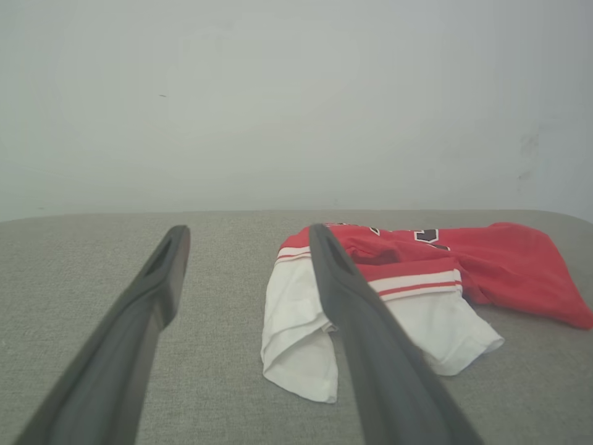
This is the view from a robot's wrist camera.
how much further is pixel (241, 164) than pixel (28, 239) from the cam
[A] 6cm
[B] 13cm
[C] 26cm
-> [C] 26cm
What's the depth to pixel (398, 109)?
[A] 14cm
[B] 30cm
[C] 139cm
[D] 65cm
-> [D] 65cm
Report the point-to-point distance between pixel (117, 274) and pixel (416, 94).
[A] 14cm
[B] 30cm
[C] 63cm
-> [C] 63cm
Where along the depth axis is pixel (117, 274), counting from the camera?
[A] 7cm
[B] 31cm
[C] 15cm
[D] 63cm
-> [B] 31cm
